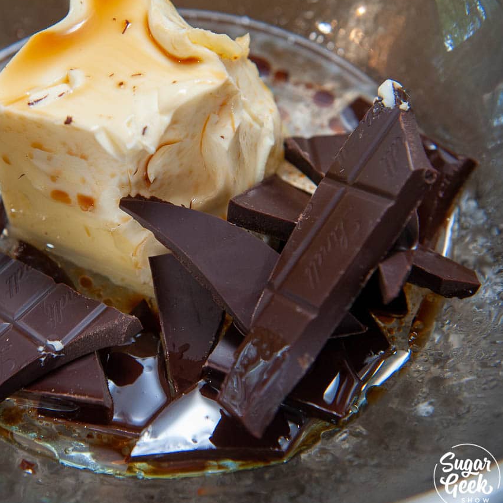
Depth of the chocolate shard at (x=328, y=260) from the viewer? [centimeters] 19.2 centimeters
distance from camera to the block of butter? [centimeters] 20.4 centimeters
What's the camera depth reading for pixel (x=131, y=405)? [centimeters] 21.5 centimeters
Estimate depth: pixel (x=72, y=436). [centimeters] 21.7 centimeters
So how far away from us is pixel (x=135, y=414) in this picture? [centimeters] 21.4 centimeters
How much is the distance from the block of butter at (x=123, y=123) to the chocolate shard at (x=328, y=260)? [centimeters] 5.9 centimeters
